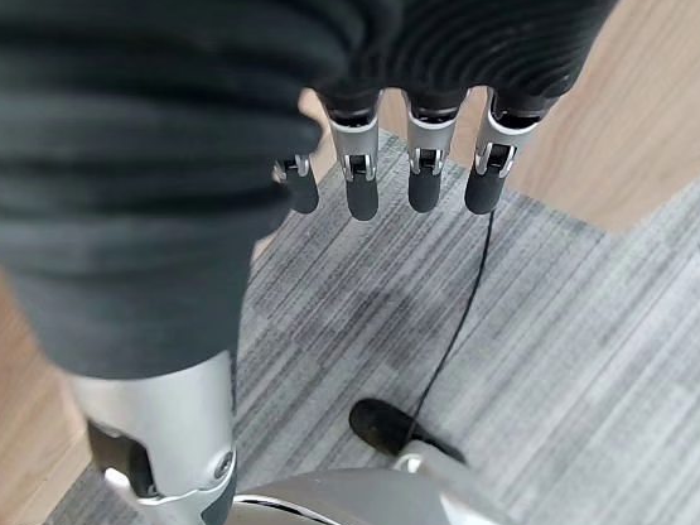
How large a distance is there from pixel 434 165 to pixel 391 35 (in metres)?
0.10

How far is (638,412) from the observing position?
1.748 ft

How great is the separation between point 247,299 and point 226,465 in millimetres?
552

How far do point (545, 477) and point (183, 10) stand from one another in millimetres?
650

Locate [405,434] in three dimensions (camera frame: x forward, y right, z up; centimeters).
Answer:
(54.0, 7.7, -24.2)

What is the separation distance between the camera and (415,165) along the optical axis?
0.581 ft

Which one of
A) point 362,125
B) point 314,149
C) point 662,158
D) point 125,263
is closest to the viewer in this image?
point 125,263

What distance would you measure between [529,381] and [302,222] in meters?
0.41

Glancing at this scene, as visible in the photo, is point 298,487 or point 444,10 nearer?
point 444,10

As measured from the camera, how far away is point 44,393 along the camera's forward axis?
0.56 m

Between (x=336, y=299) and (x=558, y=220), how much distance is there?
0.35 metres

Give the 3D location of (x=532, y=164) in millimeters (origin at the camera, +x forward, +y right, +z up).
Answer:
(500, 222, 118)

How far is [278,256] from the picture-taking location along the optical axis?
24.69 inches

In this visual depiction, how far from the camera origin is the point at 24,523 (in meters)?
0.54

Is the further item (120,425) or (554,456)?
(554,456)

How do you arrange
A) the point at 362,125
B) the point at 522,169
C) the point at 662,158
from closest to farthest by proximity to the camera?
1. the point at 362,125
2. the point at 662,158
3. the point at 522,169

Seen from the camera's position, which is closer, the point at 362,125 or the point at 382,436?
the point at 362,125

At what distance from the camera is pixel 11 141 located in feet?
0.14

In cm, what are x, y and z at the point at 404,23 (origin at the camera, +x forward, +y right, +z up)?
(7.1, 0.9, 4.0)

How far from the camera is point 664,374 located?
21.21 inches

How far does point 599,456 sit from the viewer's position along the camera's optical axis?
20.76 inches

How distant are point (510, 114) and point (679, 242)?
0.61m

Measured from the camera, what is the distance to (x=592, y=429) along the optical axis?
535 mm
